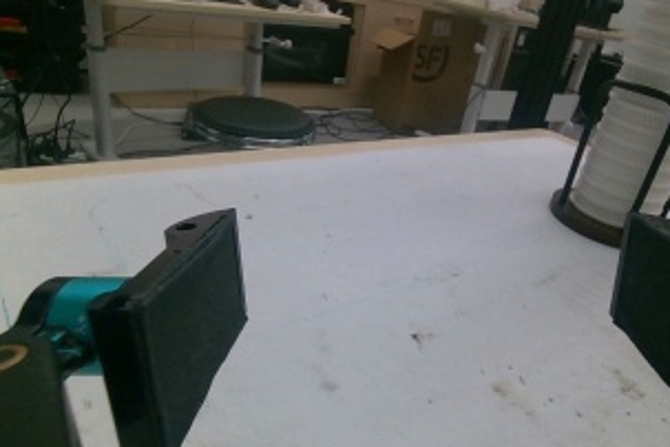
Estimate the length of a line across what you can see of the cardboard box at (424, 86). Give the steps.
Actual span ≈ 63.5 cm
Endpoints: (422, 128), (429, 11)
Span in the image = √((429 − 422)² + (128 − 11)²) = 117 px
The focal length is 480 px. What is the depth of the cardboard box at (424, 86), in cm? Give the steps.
Distance from the camera = focal length × actual span / span in the image = 480 × 63.5 / 117 = 260.5 cm
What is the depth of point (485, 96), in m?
2.393
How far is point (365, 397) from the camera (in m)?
0.220
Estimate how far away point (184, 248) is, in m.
0.080
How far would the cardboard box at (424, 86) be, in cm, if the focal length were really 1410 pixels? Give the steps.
Distance from the camera = focal length × actual span / span in the image = 1410 × 63.5 / 117 = 765.3 cm
